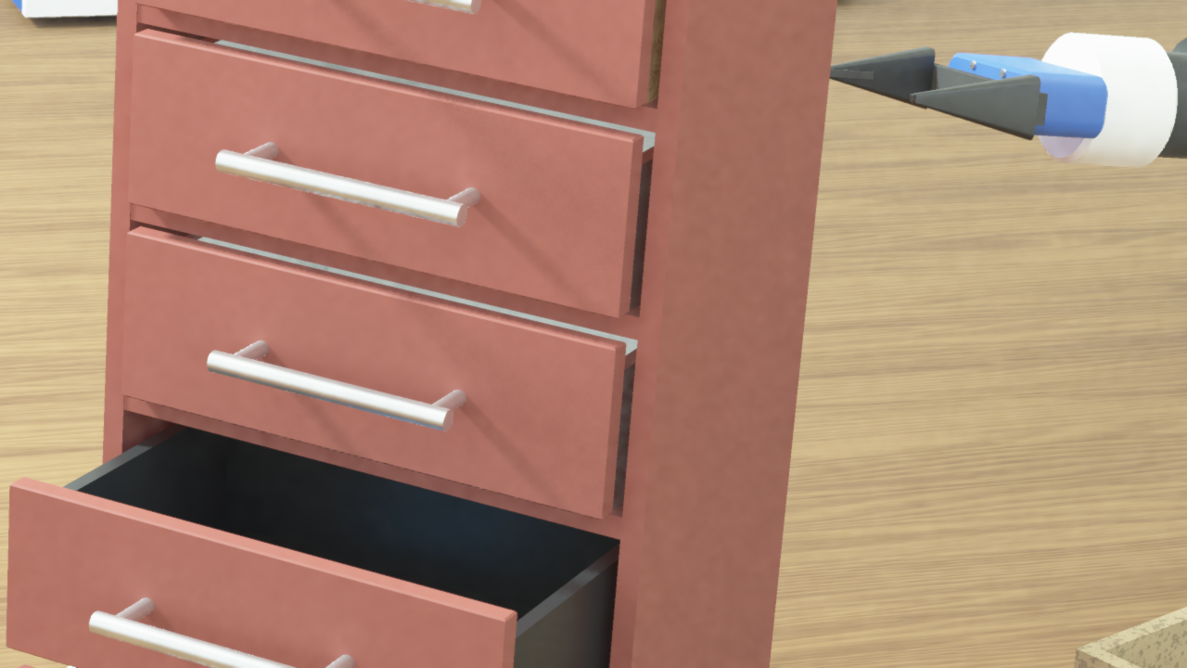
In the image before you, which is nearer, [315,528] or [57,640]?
[57,640]

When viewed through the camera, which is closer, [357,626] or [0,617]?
[357,626]

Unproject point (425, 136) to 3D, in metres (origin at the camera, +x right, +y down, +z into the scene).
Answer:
(-0.080, -0.094, 1.742)

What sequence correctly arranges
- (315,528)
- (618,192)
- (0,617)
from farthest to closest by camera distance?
(0,617)
(315,528)
(618,192)

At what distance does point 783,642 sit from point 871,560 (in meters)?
0.144

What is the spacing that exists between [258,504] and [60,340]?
621mm

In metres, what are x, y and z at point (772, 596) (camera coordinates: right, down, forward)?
(0.096, 0.140, 1.955)

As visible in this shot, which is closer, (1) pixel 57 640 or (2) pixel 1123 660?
(1) pixel 57 640

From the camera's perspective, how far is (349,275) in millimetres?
2013

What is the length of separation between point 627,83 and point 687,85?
2.9 centimetres

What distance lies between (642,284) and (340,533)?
282 millimetres

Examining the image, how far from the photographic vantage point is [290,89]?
5.799 ft

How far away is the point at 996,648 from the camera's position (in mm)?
2182

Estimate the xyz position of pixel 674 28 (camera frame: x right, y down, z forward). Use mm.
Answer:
(37, -140, 1681)

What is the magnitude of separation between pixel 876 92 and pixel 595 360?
0.369 metres

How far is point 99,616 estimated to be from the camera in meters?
1.741

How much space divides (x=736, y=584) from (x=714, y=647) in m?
0.035

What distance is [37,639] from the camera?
180.4 cm

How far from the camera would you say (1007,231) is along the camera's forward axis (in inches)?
115.55

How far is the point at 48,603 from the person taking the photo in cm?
179.5

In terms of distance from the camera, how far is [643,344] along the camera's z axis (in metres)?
1.735

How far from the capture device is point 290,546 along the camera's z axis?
1952 millimetres

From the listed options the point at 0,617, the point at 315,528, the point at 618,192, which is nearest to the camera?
the point at 618,192
